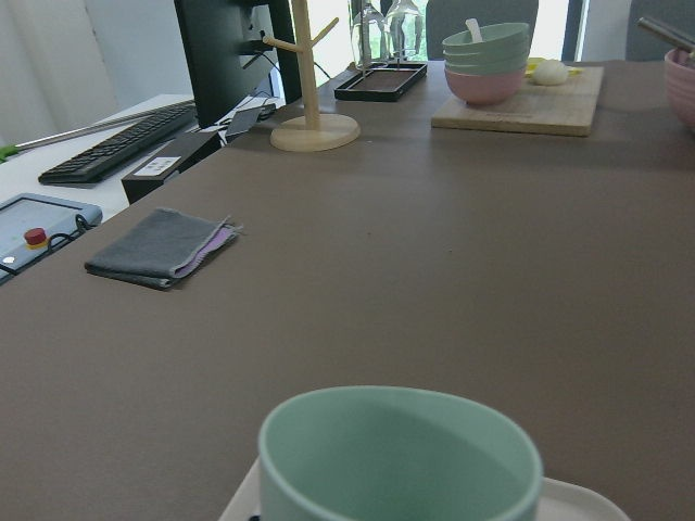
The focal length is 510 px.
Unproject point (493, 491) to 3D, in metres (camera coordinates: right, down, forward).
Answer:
(0.051, 0.080, 0.178)

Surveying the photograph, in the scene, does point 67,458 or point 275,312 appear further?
point 275,312

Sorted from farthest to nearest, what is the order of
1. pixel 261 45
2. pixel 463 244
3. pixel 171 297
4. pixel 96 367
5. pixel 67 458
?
pixel 261 45
pixel 463 244
pixel 171 297
pixel 96 367
pixel 67 458

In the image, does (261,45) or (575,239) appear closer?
(575,239)

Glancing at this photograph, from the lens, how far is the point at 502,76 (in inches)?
30.67

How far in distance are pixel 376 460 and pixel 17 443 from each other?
1.014 feet

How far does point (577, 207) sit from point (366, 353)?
32.0 cm

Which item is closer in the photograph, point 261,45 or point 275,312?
point 275,312

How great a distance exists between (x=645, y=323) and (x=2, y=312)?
0.59 meters

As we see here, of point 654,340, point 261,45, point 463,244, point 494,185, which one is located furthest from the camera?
point 261,45

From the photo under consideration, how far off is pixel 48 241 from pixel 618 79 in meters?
0.98

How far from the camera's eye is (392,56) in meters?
1.13

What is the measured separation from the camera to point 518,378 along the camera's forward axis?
37.1cm

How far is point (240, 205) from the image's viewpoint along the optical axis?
64.4cm

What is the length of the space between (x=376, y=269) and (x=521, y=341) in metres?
0.16

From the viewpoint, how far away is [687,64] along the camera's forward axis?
0.69 metres

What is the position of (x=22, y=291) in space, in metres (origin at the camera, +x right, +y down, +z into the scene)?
(-0.340, 0.029, 0.525)

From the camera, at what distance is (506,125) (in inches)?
30.18

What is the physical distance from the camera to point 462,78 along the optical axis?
0.80m

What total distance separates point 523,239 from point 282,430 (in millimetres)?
413

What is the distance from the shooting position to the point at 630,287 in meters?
0.45

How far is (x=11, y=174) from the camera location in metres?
1.04

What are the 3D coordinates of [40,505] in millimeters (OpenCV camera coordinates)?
(-195, 154, 318)
